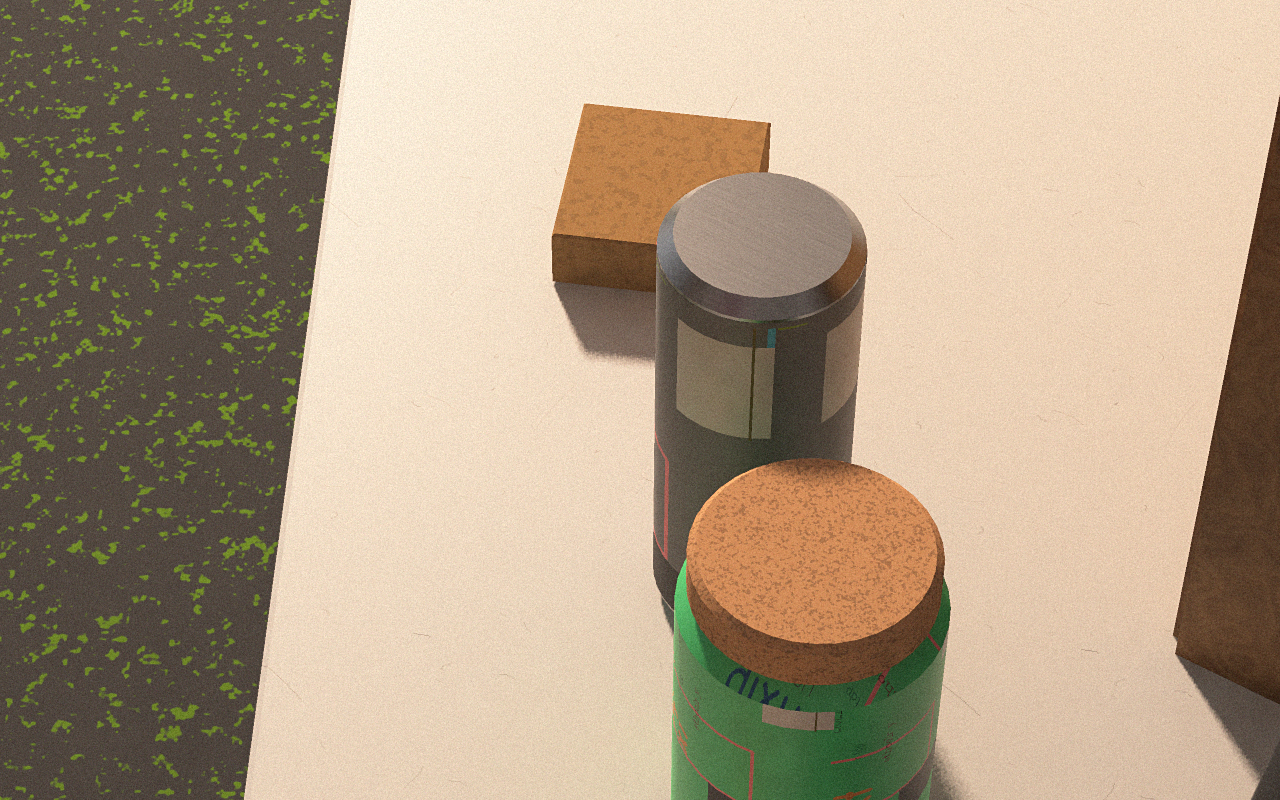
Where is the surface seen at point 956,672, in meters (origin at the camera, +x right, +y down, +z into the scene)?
(0.087, 0.075, 0.892)

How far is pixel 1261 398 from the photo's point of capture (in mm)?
814

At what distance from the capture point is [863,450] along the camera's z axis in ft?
3.110

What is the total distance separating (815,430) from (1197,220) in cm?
22.7

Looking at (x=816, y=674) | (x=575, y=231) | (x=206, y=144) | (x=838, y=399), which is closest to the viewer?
(x=816, y=674)

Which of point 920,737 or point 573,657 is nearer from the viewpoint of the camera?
point 920,737

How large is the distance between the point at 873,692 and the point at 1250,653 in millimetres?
155

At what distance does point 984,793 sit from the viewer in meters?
0.865

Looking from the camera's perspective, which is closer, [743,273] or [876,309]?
[743,273]

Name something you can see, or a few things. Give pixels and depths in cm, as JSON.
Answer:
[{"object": "jar", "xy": [809, 639], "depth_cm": 75.7}]

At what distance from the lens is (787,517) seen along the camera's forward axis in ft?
2.566

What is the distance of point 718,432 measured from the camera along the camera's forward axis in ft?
2.740

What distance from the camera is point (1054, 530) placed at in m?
0.927

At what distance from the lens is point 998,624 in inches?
35.59

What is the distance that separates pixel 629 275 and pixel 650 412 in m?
0.051

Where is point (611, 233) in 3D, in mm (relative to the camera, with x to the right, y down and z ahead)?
(-9, -50, 979)

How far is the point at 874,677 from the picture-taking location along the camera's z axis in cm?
76.9

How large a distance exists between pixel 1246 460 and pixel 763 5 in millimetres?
312
